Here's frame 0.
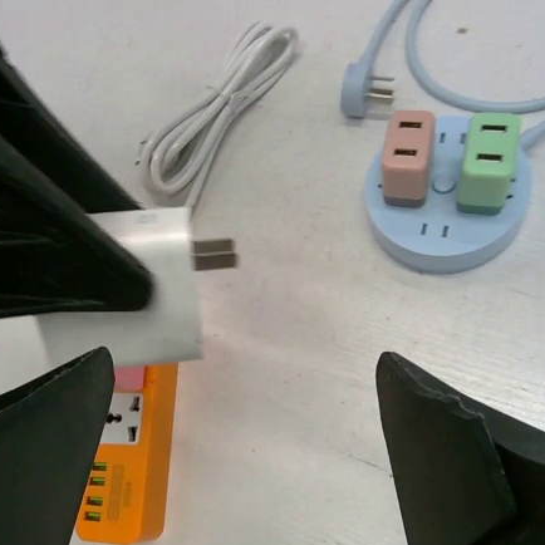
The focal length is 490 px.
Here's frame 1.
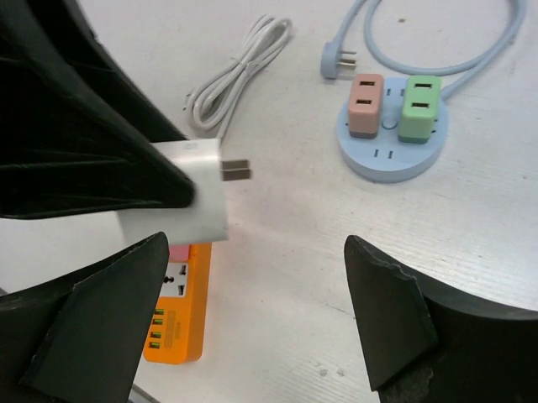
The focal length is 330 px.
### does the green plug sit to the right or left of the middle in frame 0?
right

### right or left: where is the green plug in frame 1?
right

